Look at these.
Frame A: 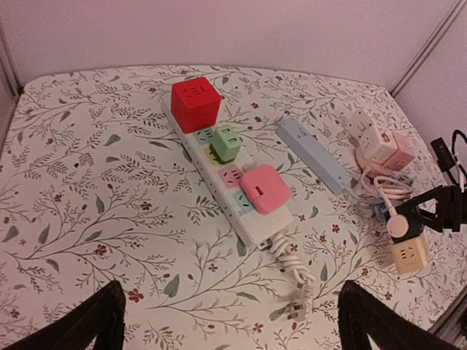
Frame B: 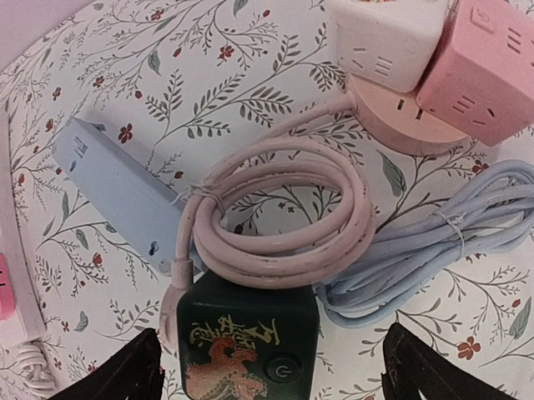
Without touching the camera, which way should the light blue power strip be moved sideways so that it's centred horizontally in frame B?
right
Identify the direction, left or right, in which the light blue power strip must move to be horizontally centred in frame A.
left
